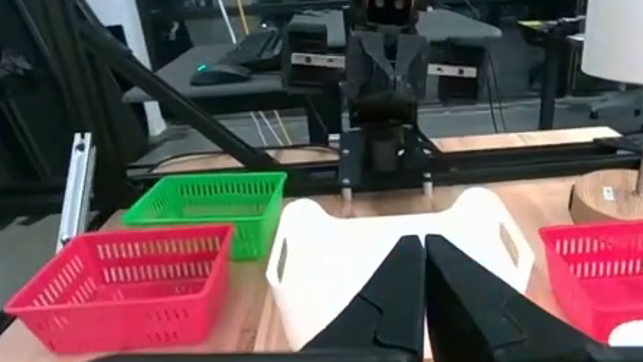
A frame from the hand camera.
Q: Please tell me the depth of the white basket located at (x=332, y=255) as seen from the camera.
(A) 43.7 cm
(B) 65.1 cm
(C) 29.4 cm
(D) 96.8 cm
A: A
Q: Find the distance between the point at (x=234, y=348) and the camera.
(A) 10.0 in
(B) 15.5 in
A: B
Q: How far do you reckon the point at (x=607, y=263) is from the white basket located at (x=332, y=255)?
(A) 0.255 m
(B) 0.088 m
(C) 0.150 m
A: A
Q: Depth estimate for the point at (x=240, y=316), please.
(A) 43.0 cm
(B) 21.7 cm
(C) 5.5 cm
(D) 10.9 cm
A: A
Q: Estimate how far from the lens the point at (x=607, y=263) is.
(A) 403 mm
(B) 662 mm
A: A
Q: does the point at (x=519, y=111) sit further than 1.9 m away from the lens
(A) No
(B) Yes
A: B
